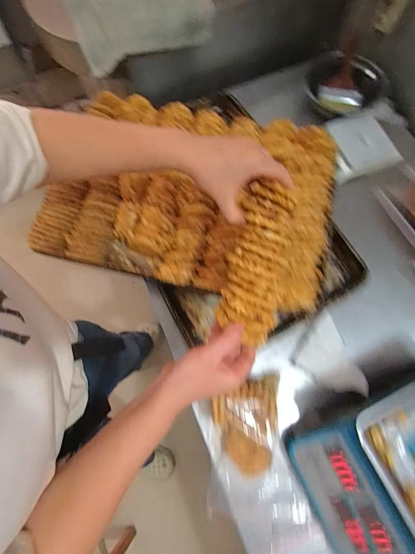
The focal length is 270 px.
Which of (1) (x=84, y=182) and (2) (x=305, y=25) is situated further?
(2) (x=305, y=25)

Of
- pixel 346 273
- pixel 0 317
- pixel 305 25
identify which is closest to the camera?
pixel 0 317

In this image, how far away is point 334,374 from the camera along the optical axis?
0.568m

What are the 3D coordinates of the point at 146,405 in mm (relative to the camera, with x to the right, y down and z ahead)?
(-69, 144, 308)

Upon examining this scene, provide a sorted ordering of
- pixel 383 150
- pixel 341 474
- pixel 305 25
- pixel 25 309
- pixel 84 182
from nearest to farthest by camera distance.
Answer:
pixel 25 309
pixel 341 474
pixel 84 182
pixel 383 150
pixel 305 25

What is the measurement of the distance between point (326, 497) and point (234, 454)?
16.1 centimetres

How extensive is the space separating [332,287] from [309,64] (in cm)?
62.8

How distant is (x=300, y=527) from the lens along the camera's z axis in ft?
1.617

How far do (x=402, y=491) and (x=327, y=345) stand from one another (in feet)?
0.766

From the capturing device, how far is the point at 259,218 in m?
0.369

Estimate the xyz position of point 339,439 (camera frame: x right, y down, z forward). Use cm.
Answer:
(21.7, 26.8, 47.3)

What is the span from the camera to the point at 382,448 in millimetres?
431

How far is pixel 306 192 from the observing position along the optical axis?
50.3cm

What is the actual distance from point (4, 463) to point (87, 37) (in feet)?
2.740

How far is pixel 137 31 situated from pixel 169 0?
0.099 m

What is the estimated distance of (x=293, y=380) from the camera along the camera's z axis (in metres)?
0.573

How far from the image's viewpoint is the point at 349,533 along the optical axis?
46.5cm

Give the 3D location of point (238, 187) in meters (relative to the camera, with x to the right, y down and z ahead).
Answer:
(0.039, -0.117, 0.358)

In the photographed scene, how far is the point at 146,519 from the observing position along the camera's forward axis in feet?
3.686

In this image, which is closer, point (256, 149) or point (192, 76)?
point (256, 149)

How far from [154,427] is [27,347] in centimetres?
15.9

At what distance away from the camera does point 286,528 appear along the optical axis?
1.617ft

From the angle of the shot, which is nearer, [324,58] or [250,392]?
[250,392]
